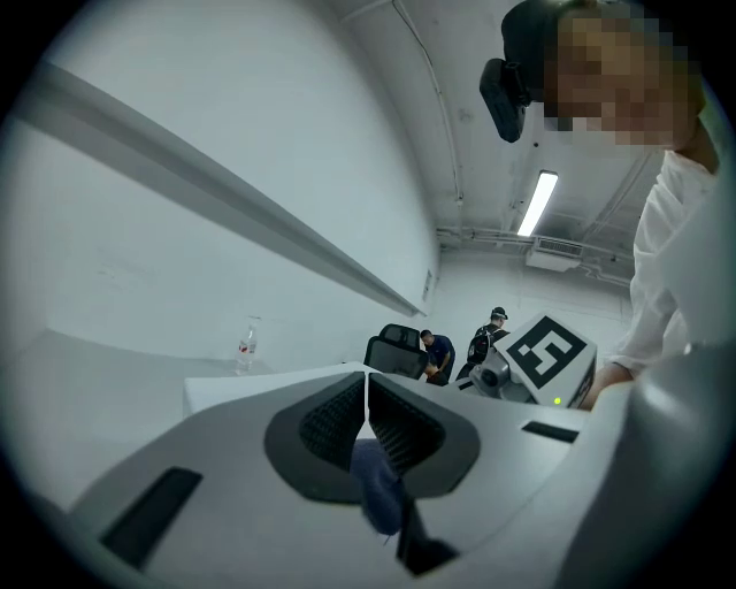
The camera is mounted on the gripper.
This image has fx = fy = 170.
I'd like to know which is nearer the camera: point (212, 347) or point (496, 188).
point (212, 347)
Depth estimate for point (476, 313), please. Don't use digits.
three hundred thirty-six centimetres
What's the distance from my viewpoint to point (368, 301)? Don't use digits.
one hundred sixty-six centimetres
point (372, 215) further from lens than point (434, 159)
Reply YES or NO.
NO
